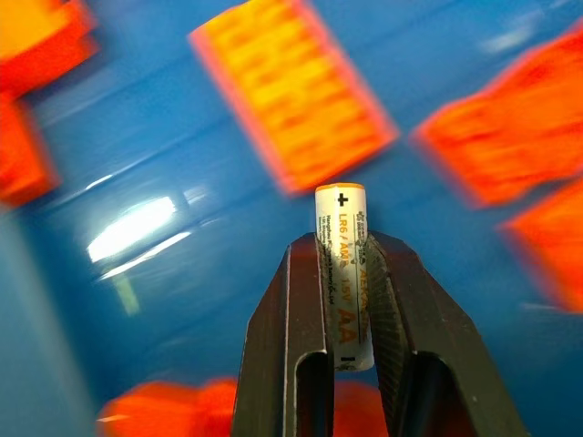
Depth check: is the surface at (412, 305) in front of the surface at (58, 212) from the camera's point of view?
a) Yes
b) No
a) Yes
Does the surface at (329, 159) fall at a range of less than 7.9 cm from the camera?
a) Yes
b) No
b) No
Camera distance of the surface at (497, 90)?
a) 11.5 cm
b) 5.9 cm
a) 11.5 cm
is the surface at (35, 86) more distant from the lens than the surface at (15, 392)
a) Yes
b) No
a) Yes
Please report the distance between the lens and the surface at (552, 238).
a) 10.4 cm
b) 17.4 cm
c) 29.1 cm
a) 10.4 cm
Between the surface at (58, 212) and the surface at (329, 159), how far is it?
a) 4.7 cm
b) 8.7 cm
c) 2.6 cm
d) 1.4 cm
b) 8.7 cm
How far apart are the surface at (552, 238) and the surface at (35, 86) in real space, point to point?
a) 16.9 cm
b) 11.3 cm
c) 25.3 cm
a) 16.9 cm
